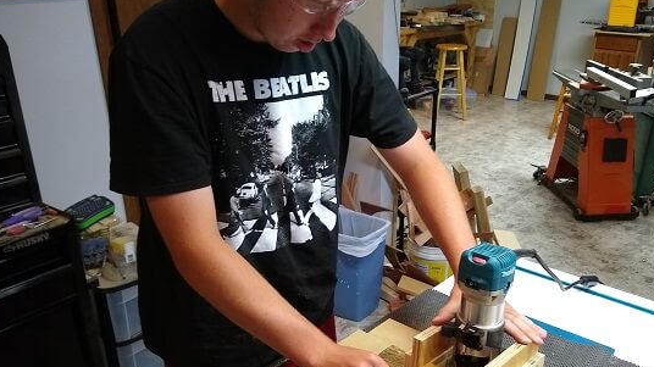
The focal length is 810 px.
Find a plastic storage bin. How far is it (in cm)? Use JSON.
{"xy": [359, 263], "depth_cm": 366.1}
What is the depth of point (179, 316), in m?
2.362
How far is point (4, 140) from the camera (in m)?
2.754
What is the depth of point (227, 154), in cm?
225.6
